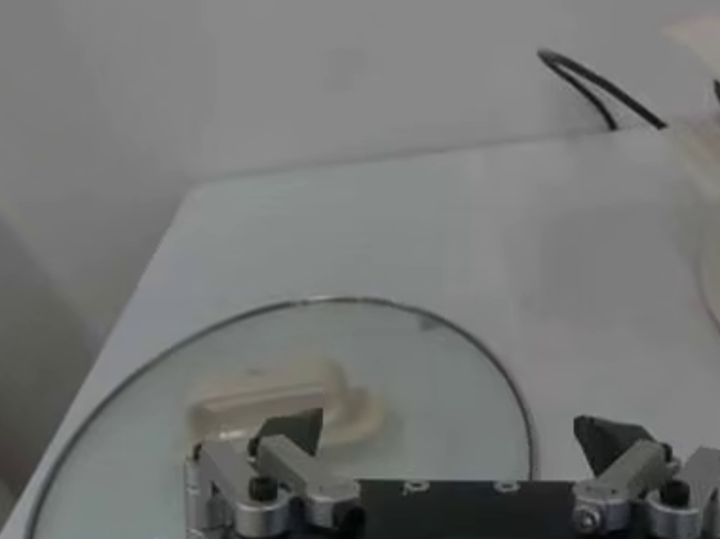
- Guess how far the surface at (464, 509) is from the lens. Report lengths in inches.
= 6.2
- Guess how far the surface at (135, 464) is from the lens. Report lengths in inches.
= 14.8
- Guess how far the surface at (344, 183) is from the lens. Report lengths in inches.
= 24.9
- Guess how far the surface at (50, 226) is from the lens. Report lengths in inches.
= 27.8
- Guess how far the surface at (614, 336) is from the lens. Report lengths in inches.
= 15.8
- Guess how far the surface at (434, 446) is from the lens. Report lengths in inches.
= 13.7
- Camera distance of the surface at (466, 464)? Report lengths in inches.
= 13.2
